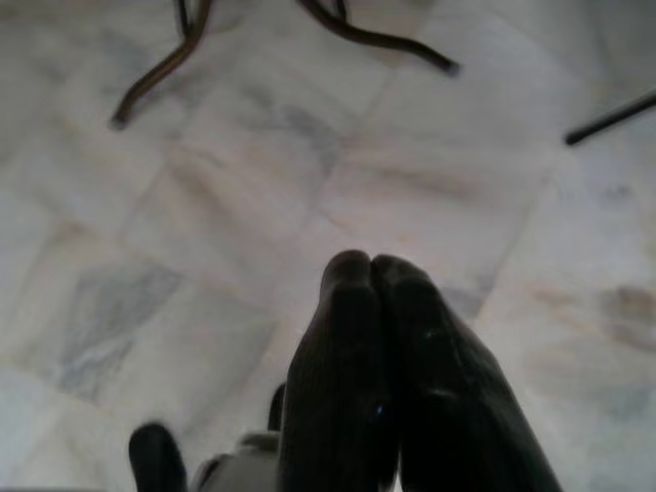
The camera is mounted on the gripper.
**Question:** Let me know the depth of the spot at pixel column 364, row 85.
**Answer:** 0.797 m

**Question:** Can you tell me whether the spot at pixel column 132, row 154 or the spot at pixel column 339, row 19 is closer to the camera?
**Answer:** The spot at pixel column 339, row 19

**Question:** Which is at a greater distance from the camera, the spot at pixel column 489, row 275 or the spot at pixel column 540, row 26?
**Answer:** The spot at pixel column 540, row 26

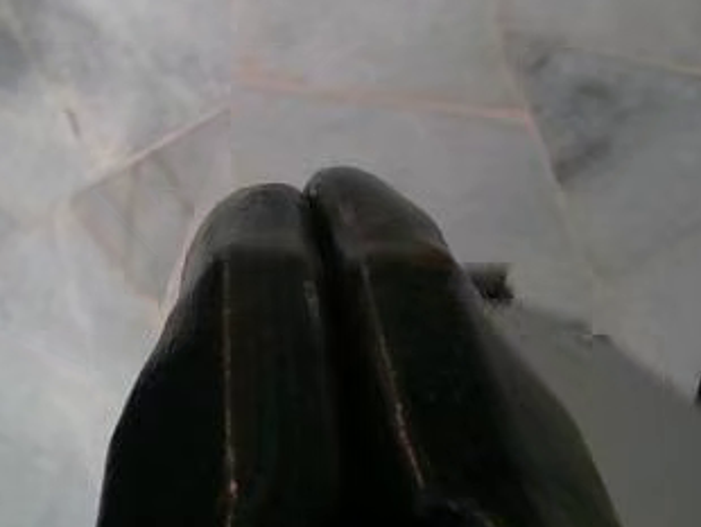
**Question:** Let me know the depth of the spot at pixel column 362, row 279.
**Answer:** 0.072 m

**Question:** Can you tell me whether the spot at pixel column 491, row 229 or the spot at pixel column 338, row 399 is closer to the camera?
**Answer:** The spot at pixel column 338, row 399

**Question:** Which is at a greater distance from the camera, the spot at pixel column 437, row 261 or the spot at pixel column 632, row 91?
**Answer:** The spot at pixel column 632, row 91

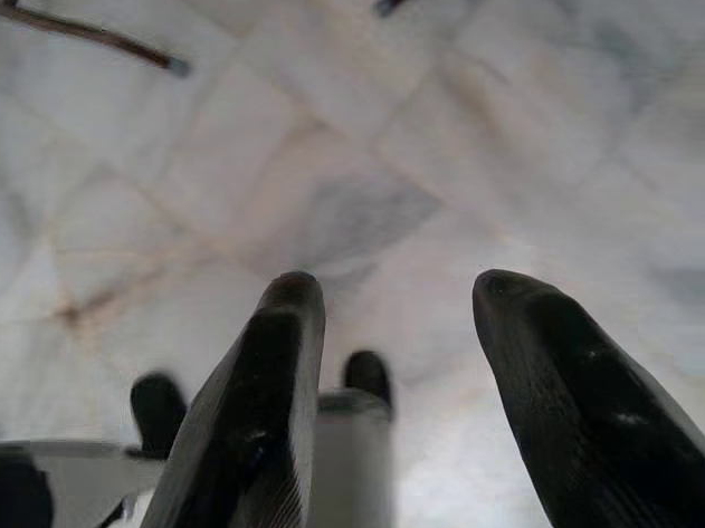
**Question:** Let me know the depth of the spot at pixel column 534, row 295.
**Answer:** 0.078 m

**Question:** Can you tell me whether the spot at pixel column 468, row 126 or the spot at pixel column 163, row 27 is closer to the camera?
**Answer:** The spot at pixel column 468, row 126

